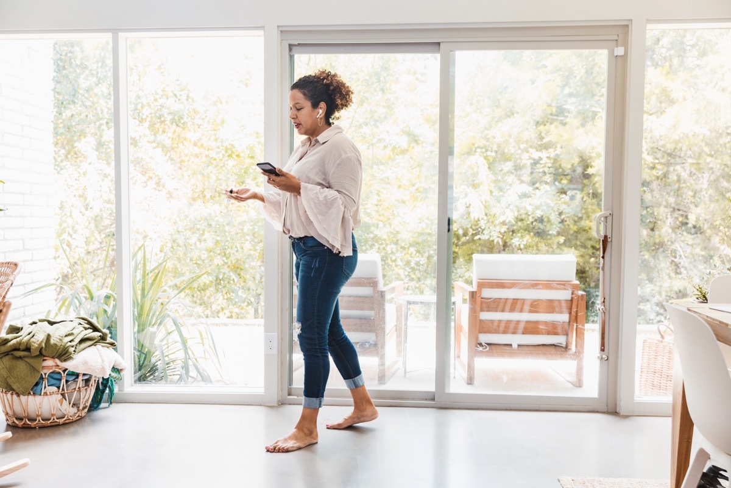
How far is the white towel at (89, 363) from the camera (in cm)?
263.9
